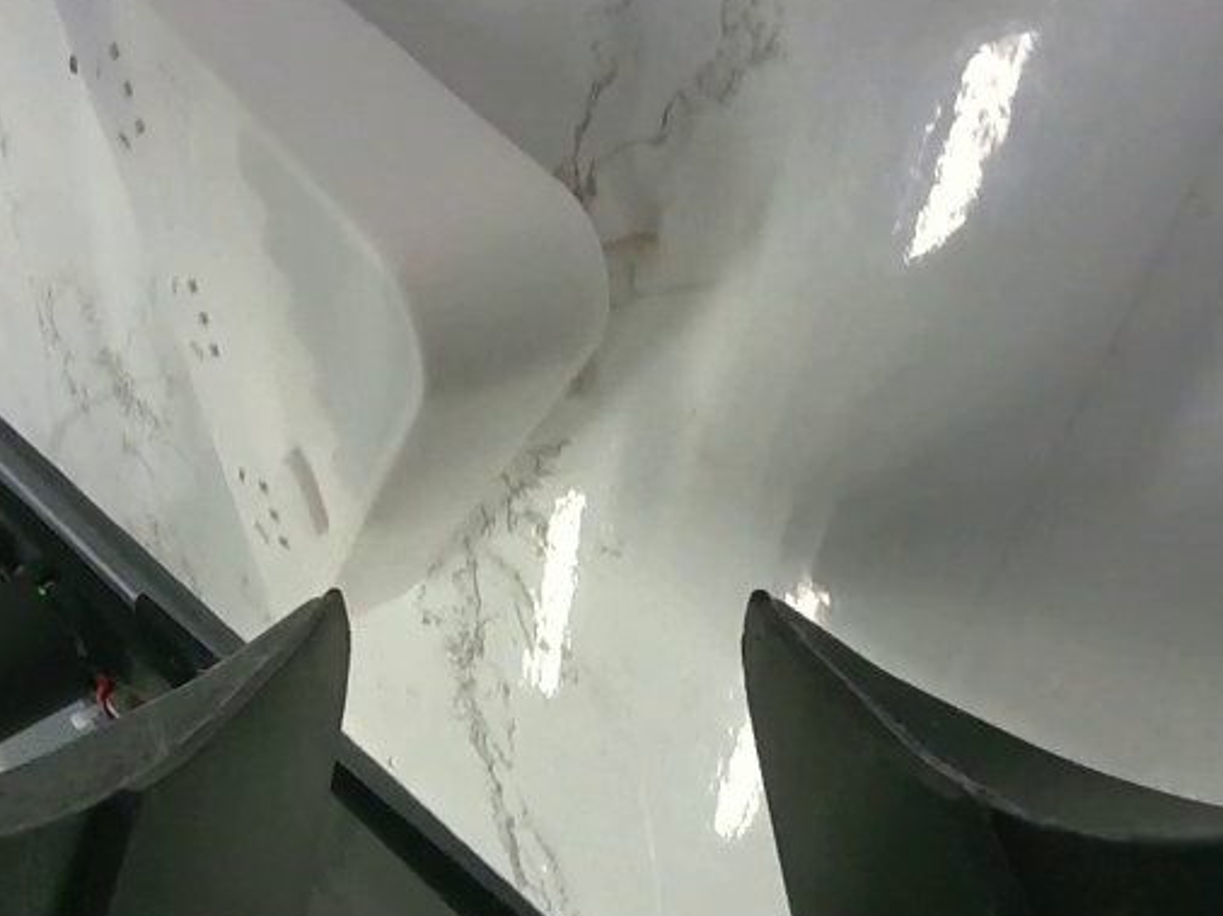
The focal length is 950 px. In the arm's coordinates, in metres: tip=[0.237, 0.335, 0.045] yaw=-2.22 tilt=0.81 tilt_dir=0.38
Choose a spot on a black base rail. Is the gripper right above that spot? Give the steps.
Black base rail: pixel (78, 605)
Spot straight below the gripper: (668, 537)
Gap right in the picture ≈ -0.292 m
Gap up in the picture ≈ -0.144 m
Picture right, in the arm's axes = (cos(yaw), sin(yaw)) = (cos(-2.22), sin(-2.22)) = (-0.605, -0.797)
Picture up, in the arm's axes = (-sin(yaw), cos(yaw)) = (0.797, -0.605)
Move = gap right × picture right + gap up × picture up = -0.292 × (-0.605, -0.797) + (-0.144) × (0.797, -0.605) = (0.062, 0.320) m
New position = tip + move = (0.237, 0.335) + (0.062, 0.320) = (0.299, 0.655) m
Distance to move = √(0.062² + 0.320²) = 0.326 m
Lined up (within 0.02 m)? 0.326 ≥ 0.02, so no
